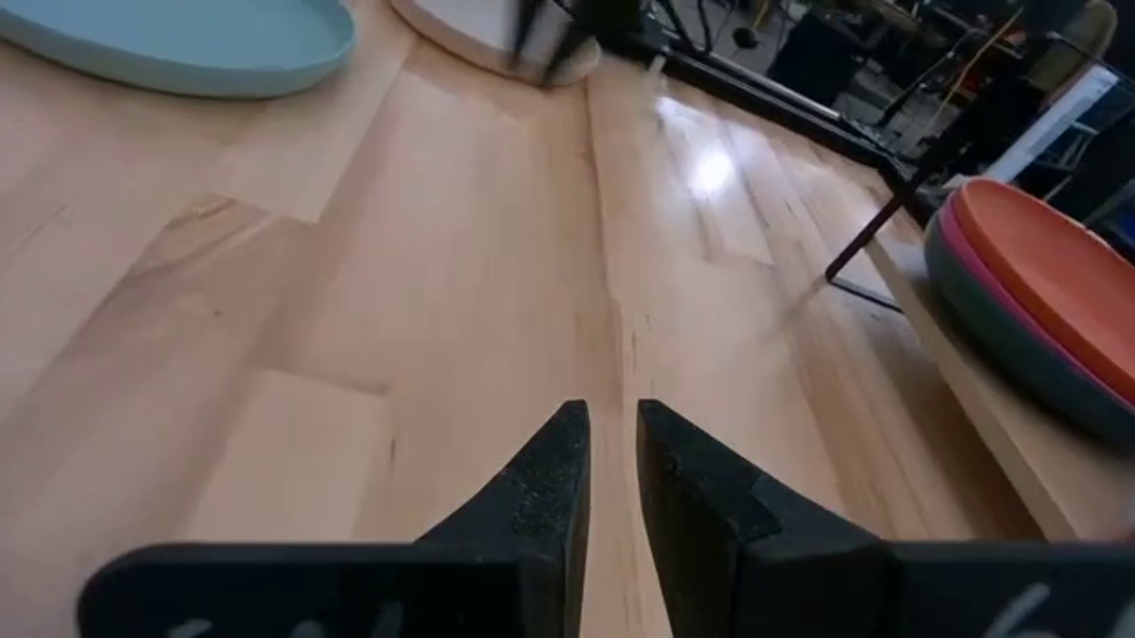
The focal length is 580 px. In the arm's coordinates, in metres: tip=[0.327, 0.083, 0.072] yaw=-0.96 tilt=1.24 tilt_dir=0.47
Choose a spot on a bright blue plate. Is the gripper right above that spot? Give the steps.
Bright blue plate: pixel (144, 54)
Going straight down, the gripper lands at: (478, 606)
Offset right in the image ≈ -0.179 m
Offset up in the image ≈ 0.184 m
Image right, in the arm's axes = (cos(yaw), sin(yaw)) = (cos(-0.96), sin(-0.96)) = (0.574, -0.819)
Image up, in the arm's axes = (-sin(yaw), cos(yaw)) = (0.819, 0.574)
Move = offset right · image right + offset up · image up = -0.179 · (0.574, -0.819) + 0.184 · (0.819, 0.574) = (0.048, 0.252) m
Target = tip + move = (0.327, 0.083) + (0.048, 0.252) = (0.375, 0.335) m
Length of the move = √(0.048² + 0.252²) = 0.257 m
Lined up (within 0.02 m)? 0.257 ≥ 0.02, so no
